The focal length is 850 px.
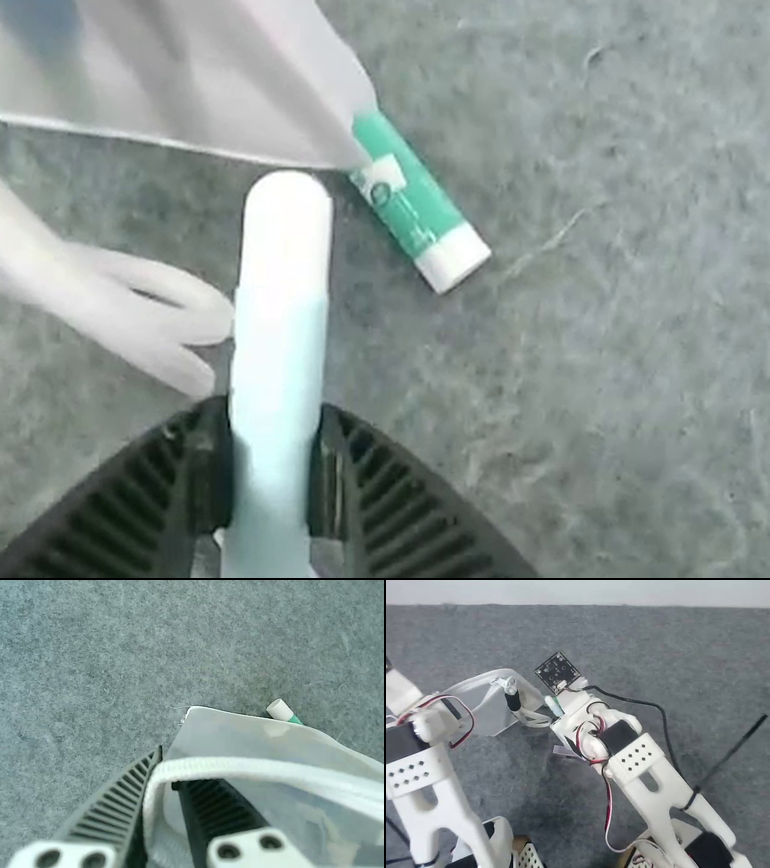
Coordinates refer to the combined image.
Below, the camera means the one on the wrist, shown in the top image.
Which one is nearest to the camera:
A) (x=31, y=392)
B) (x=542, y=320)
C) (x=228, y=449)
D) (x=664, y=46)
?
(x=228, y=449)

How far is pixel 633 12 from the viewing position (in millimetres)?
306

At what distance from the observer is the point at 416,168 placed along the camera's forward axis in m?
0.255

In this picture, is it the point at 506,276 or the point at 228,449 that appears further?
the point at 506,276

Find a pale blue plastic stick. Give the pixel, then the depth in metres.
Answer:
(278,280), 0.125 metres

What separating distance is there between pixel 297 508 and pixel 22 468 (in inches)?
5.42

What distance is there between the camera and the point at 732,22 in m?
0.311

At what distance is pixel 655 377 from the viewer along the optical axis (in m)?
0.267

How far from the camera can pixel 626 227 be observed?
11.01 inches

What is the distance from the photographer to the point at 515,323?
0.264 m

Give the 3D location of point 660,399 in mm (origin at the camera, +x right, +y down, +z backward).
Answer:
(83, 34, -265)

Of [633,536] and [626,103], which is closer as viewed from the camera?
[633,536]

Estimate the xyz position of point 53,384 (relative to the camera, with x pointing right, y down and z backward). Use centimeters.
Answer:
(-9.5, 2.8, -24.1)

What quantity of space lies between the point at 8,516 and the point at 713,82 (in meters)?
0.263

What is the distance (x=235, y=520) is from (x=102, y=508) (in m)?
0.031

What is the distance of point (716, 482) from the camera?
26.0 centimetres

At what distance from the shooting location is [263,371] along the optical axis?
0.125m

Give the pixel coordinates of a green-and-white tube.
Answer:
(411,204)

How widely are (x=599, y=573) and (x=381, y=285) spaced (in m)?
0.103
